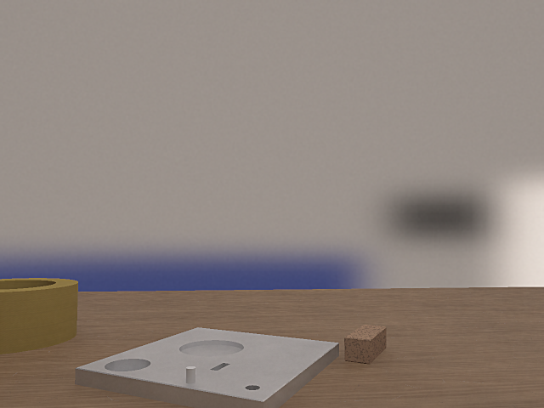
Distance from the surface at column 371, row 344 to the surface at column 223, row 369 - 12 cm
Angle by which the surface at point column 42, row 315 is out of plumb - 0°
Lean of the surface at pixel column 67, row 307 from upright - 0°
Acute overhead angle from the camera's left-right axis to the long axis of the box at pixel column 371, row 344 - 64°
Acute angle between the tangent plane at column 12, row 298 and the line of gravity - 0°
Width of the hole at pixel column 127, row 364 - 3 cm
